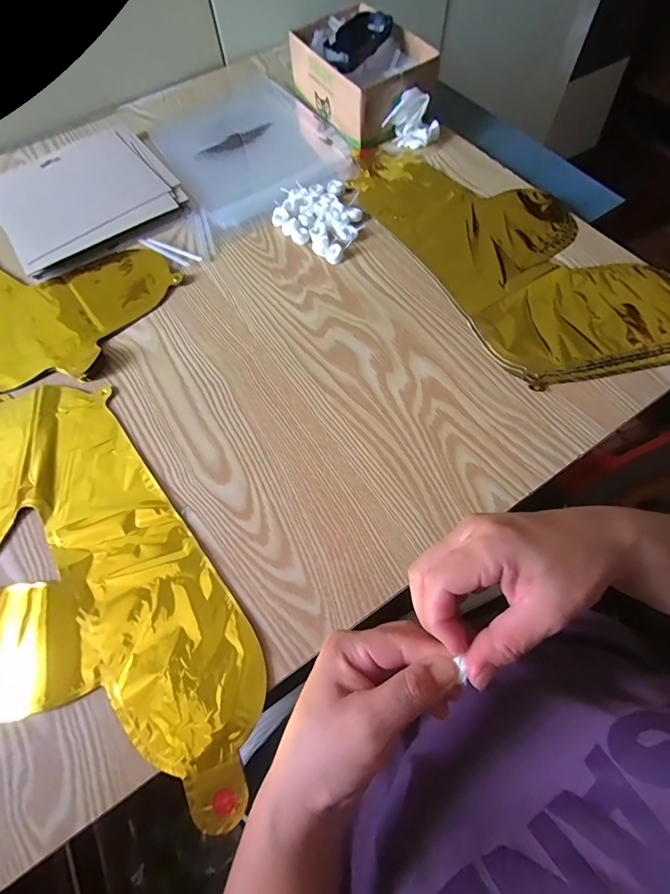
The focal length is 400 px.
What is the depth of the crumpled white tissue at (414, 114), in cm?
52.6
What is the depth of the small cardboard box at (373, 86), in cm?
55.0
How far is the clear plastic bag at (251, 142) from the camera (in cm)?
56.9
